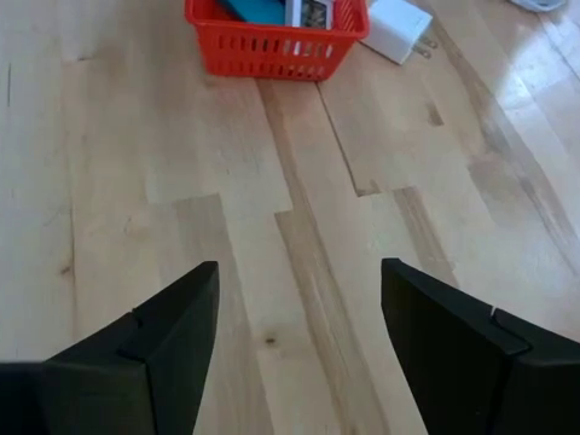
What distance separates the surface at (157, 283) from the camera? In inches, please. approx. 8.6 inches
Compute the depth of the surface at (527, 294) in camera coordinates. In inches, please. approx. 10.0 inches
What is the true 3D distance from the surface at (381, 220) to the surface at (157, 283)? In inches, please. approx. 5.6 inches
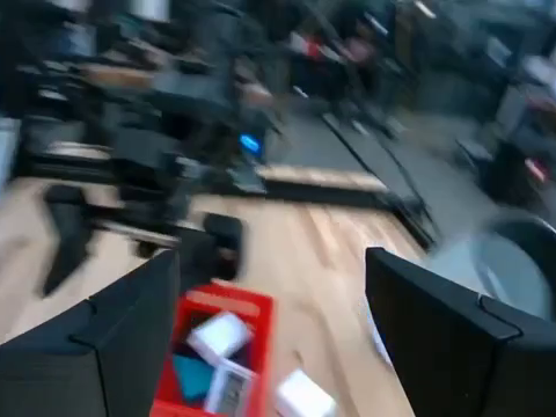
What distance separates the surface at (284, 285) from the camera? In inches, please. approx. 20.7 inches
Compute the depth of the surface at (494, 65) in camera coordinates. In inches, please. approx. 153.5 inches
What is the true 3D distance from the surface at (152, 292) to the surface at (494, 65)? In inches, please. approx. 181.8 inches
